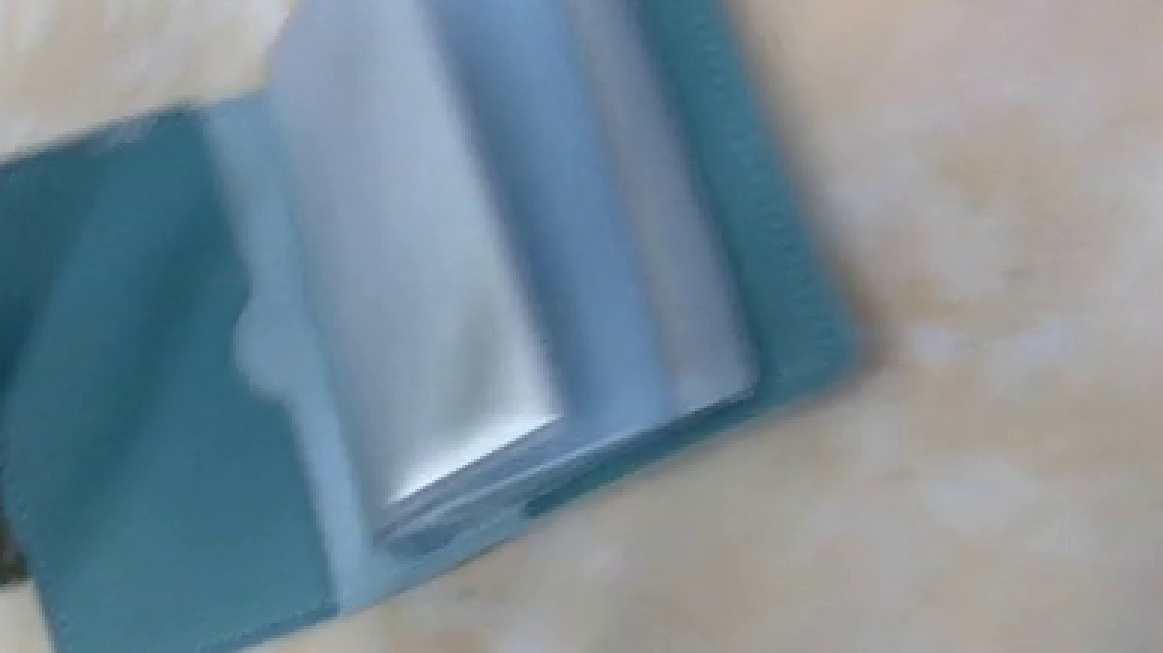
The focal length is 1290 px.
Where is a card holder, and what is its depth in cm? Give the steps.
Position in the image: (350, 308)
Edges: (274, 50), (487, 546)
Size in pixels = sqrt((487 - 274)^2 + (546 - 50)^2) = 540 px
True size: about 10.0 cm
Depth = focal length * true size / size in pixels = 1290 * 10.0 / 540 = 23.9 cm
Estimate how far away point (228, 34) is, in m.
0.27
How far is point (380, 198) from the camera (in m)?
0.21
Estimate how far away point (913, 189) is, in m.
0.20
